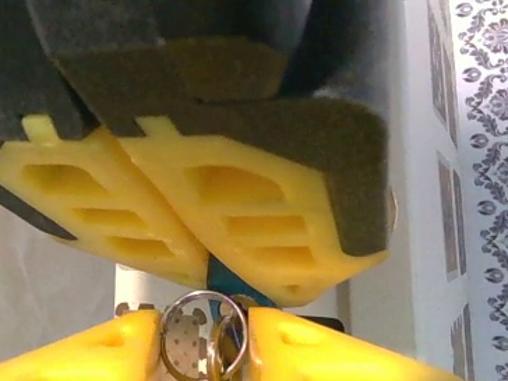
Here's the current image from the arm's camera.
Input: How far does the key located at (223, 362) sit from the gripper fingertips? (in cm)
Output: Roughly 0.6cm.
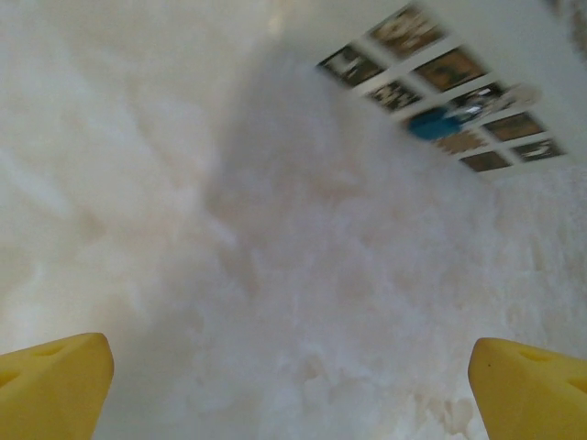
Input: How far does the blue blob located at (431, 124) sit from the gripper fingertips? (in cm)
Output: Roughly 18.8cm.
